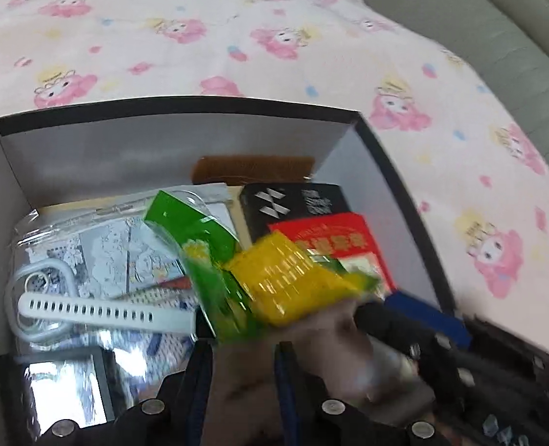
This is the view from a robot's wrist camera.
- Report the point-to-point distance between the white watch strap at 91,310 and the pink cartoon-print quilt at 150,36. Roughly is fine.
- 38 centimeters
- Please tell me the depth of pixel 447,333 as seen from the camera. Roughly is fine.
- 14 centimeters
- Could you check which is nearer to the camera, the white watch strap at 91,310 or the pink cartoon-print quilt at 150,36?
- the white watch strap
